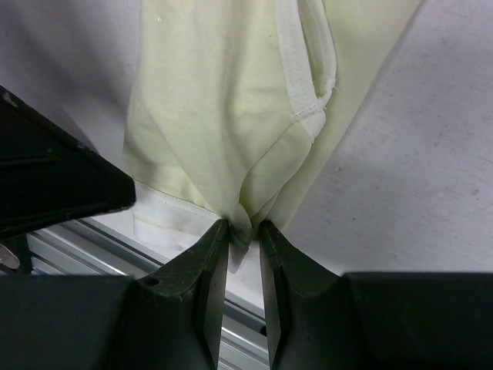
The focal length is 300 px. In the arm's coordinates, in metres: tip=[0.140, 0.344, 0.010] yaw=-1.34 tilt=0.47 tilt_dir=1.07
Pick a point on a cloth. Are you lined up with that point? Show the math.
Cloth: pixel (232, 134)
Where the gripper would land: (238, 222)
Gap right in the image ≈ -0.004 m
Gap up in the image ≈ 0.044 m
Image right, in the arm's axes = (cos(yaw), sin(yaw)) = (cos(-1.34), sin(-1.34)) = (0.229, -0.973)
Image up, in the arm's axes = (-sin(yaw), cos(yaw)) = (0.973, 0.229)
Move = gap right × image right + gap up × image up = -0.004 × (0.229, -0.973) + 0.044 × (0.973, 0.229) = (0.042, 0.014) m
Goal = tip + move = (0.140, 0.344) + (0.042, 0.014) = (0.182, 0.358) m
Distance to move = √(0.042² + 0.014²) = 0.044 m
Lined up (within 0.02 m)? 0.044 ≥ 0.02, so no
